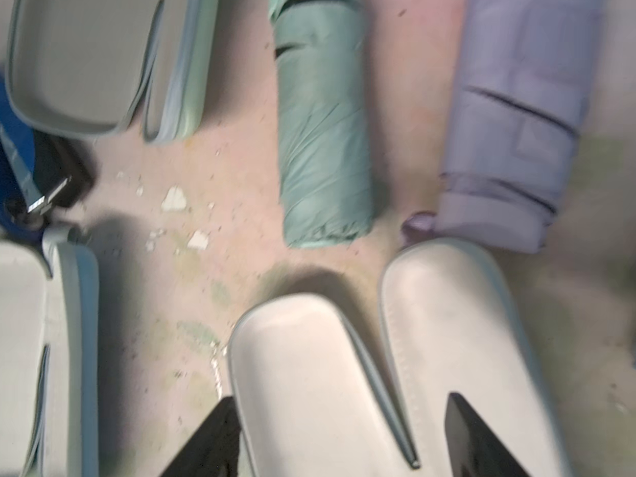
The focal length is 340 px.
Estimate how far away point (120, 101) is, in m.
0.272
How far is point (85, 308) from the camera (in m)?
0.227
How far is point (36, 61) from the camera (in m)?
0.257
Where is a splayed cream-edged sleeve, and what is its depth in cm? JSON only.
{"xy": [370, 372], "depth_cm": 21.1}
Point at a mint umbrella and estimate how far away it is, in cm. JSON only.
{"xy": [323, 107], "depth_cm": 19.4}
